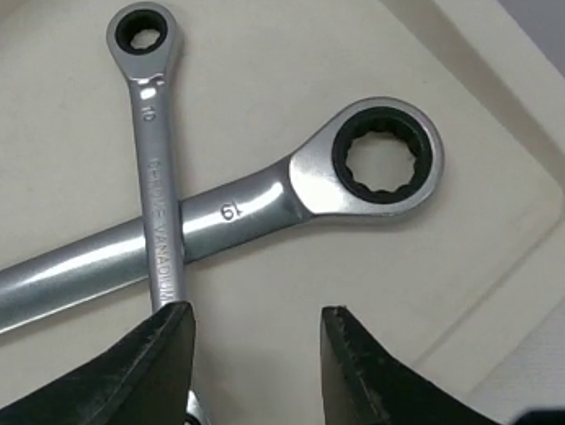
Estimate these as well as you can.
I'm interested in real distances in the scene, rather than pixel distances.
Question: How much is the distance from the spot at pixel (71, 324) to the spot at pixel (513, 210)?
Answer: ~0.131 metres

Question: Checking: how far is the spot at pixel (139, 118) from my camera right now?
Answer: ~0.191 metres

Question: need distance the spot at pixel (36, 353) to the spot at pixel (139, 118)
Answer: ~0.075 metres

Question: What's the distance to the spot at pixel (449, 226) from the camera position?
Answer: ~0.183 metres

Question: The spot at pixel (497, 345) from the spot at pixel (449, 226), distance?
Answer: ~0.036 metres

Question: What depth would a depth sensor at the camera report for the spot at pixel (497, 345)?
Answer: ~0.169 metres

